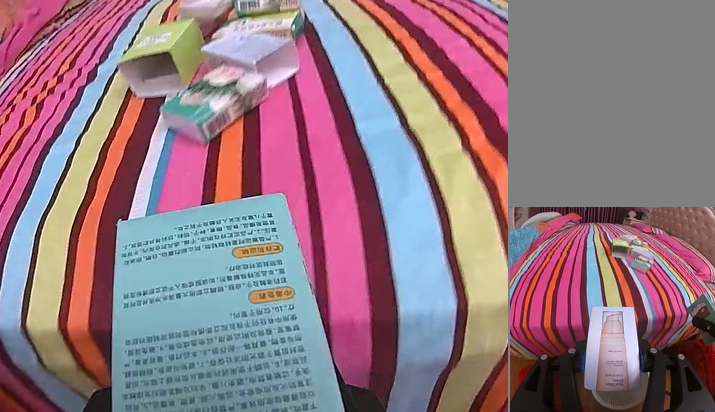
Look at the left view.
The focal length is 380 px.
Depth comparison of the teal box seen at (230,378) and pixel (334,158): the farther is pixel (334,158).
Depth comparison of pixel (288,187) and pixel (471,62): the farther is pixel (471,62).
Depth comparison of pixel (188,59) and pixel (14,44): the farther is pixel (14,44).
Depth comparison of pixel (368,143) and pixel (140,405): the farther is pixel (368,143).
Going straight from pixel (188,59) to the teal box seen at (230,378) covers 326 millimetres.
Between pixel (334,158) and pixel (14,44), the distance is 771 millimetres.
